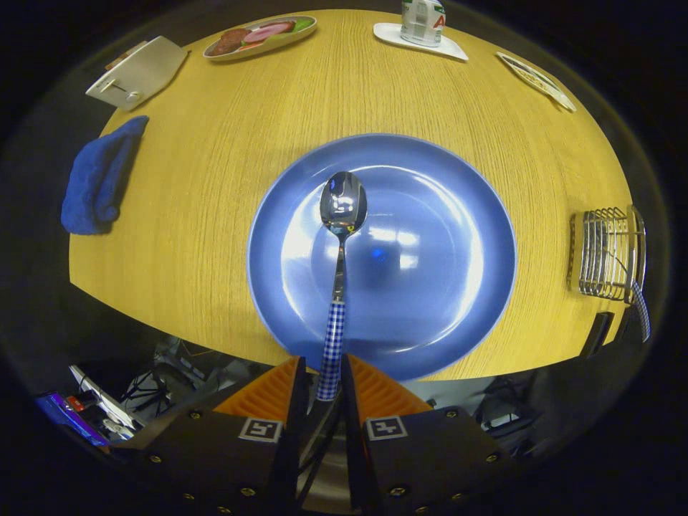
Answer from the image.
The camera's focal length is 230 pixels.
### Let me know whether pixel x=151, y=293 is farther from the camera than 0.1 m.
yes

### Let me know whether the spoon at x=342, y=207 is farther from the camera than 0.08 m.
yes

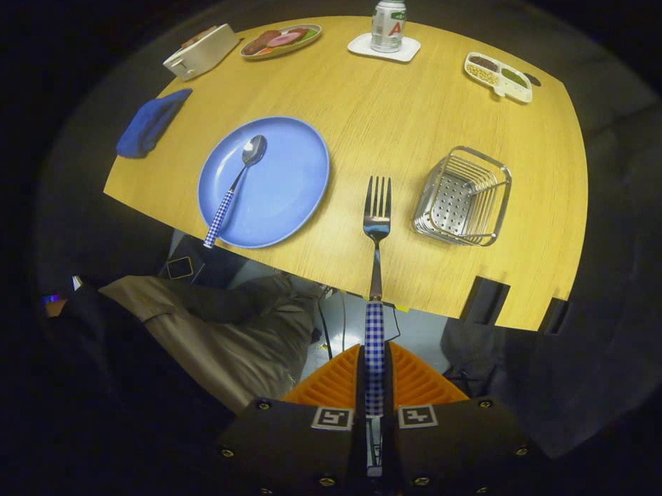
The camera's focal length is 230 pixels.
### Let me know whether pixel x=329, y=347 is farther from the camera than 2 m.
no

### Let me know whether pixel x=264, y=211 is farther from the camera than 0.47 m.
no

